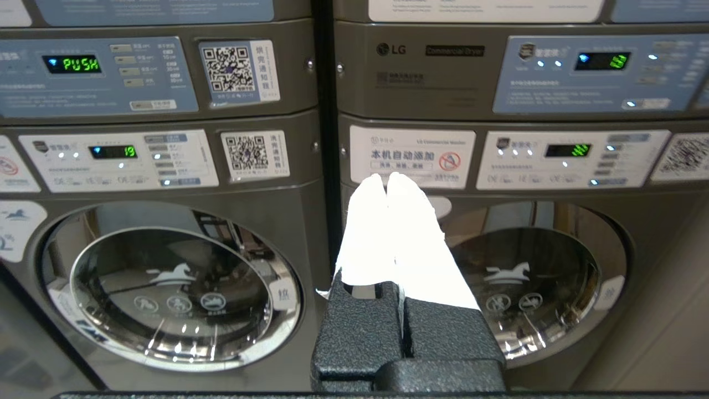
> Tell me how far into the scene the point at <509, 96> sits, measured from the camera.
about 50.6 centimetres
> The point at <278, 210> is how far from the camera?
about 66.7 centimetres
> How far is the point at <338, 90> beyond the point at <492, 39> as seen from the camera?
about 7.8 centimetres
> What is the distance between the point at <571, 375> and the point at <509, 96>, measured point to point?
about 89.3 centimetres
> closest to cam between the point at <640, 159> and the point at <571, 375>?
the point at <640, 159>
